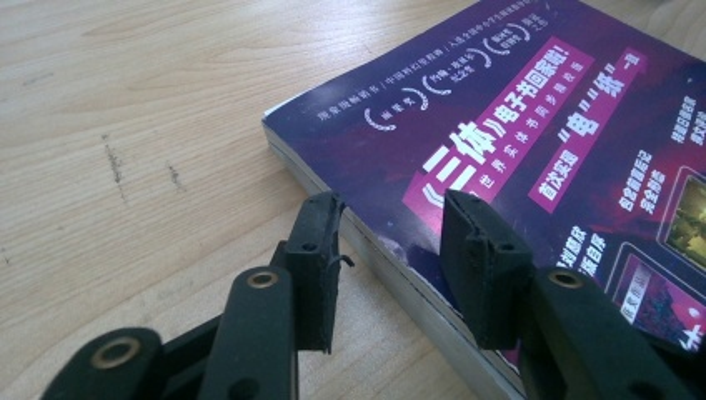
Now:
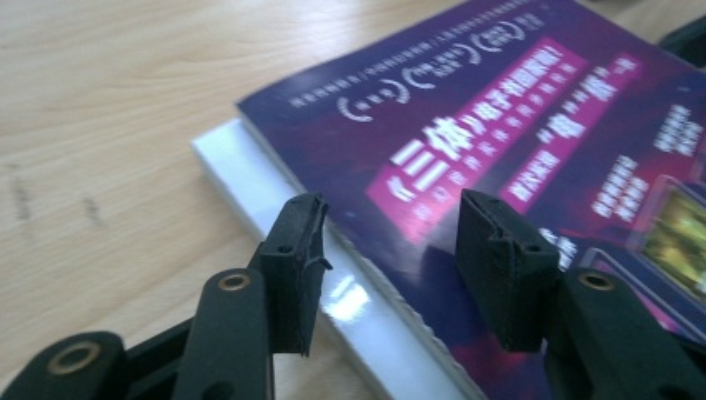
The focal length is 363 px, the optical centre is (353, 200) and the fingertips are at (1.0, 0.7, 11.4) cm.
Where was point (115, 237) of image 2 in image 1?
[195, 199]
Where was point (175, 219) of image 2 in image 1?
[247, 185]
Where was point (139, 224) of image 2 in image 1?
[215, 188]
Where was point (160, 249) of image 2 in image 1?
[235, 210]
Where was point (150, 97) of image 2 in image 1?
[218, 79]
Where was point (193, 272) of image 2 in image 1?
[266, 231]
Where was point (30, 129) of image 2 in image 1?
[117, 105]
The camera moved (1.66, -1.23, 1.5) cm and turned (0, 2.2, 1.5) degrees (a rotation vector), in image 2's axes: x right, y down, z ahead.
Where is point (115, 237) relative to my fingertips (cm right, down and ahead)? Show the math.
In image 1: (195, 199)
Lens distortion: small
Corrected for the turn = (195, 199) rotated by (0, -2.2, -1.5) degrees = (178, 203)
Shift in x = 178 − 115 = 63 px
Pixels from centre = 178 − 353 = -175 px
Depth = (focal length × move right − pixels from centre × move ahead) / shift = (363 × 1.66 − (-175) × 1.5) / 63 = (602.58 − (-262.5)) / 63 = 865.08 / 63 = 13.7 cm
Right of the camera = (x − centre x) × depth / focal length = (115 − 353) × 13.7 / 363 = -9.0 cm
Down from the camera = (y − centre y) × depth / focal length = (237 − 200) × 13.7 / 363 = 1.4 cm
Offset = (right, down, depth) − fingertips = (-9.0, 1.4, 13.7) − (1.0, 0.7, 11.4) = (-10.0, 0.7, 2.3) cm
Would the fingertips close on that exact spot? no
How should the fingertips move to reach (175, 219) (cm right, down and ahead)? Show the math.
In image 1: (247, 185)
Lens distortion: small
Corrected for the turn = (247, 185) rotated by (0, -2.2, -1.5) degrees = (231, 188)
Shift in x = 231 − 175 = 56 px
Pixels from centre = 231 − 353 = -122 px
Depth = (focal length × move right − pixels from centre × move ahead) / shift = (363 × 1.66 − (-122) × 1.5) / 56 = (602.58 − (-183)) / 56 = 785.58 / 56 = 14.0 cm
Right of the camera = (x − centre x) × depth / focal length = (175 − 353) × 14.0 / 363 = -6.9 cm
Down from the camera = (y − centre y) × depth / focal length = (219 − 200) × 14.0 / 363 = 0.7 cm
Offset = (right, down, depth) − fingertips = (-6.9, 0.7, 14.0) − (1.0, 0.7, 11.4) = (-7.9, 0.0, 2.6) cm
Would the fingertips close on that exact spot? no
